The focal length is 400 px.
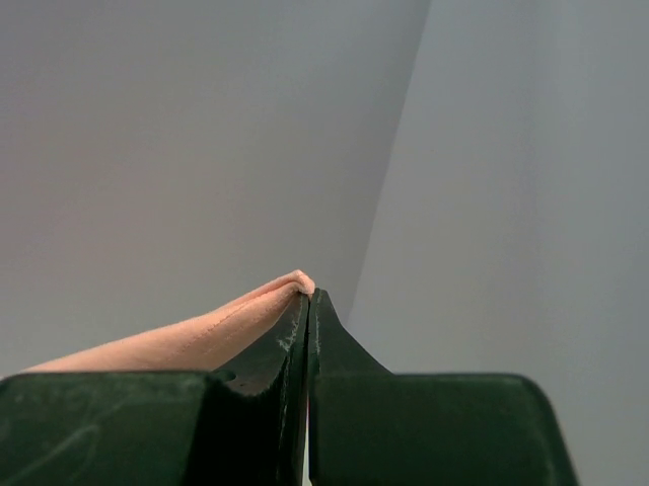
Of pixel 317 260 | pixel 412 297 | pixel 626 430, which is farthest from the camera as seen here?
pixel 317 260

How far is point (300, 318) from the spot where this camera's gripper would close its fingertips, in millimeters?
33

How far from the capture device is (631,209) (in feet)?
1.524

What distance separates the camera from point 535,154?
1.651ft

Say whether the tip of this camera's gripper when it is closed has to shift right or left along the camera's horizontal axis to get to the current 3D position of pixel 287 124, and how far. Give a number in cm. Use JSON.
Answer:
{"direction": "left", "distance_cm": 5.5}

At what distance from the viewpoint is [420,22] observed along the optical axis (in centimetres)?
57.8

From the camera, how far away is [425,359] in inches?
25.95

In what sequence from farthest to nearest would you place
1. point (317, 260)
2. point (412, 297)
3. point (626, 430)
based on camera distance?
point (317, 260) > point (412, 297) > point (626, 430)

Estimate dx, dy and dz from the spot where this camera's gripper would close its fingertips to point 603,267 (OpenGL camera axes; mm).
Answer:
(342, -7, -332)

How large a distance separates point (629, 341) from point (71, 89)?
30.63 inches

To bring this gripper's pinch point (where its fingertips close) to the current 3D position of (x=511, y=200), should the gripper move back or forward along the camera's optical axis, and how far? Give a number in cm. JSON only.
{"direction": "forward", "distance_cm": 37.8}

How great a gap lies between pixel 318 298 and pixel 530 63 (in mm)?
507

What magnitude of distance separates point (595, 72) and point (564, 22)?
0.232 ft

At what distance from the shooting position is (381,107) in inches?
24.98

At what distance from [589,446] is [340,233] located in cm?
48.4

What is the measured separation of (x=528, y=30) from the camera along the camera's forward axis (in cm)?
49.2

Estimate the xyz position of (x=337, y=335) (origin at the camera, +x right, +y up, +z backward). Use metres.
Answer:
(0.003, -0.022, -0.098)

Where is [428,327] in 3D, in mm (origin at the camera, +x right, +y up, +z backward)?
(165, -132, -648)

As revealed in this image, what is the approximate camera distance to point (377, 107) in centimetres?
63.3

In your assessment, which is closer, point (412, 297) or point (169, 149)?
point (169, 149)

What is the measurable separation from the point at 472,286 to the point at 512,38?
13.04 inches

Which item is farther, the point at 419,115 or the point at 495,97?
the point at 419,115

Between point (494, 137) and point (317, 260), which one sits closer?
point (494, 137)

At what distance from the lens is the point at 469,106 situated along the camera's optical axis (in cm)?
54.6

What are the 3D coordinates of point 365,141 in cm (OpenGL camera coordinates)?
(6.4, 17.3, -66.0)

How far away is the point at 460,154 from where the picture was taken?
22.19 inches

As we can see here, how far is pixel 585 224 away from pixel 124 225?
0.653 meters
